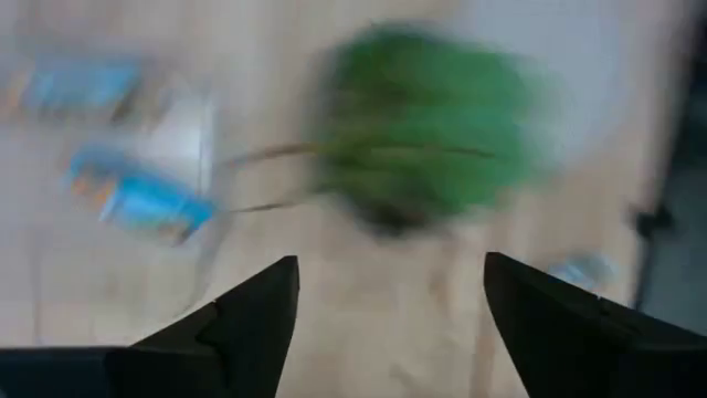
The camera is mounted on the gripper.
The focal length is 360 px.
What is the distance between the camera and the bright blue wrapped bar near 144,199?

310 millimeters.

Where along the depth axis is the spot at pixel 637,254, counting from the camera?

412 millimeters.

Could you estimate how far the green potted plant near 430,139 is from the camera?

340 millimeters.

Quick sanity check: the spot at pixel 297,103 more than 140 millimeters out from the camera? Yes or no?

Yes.

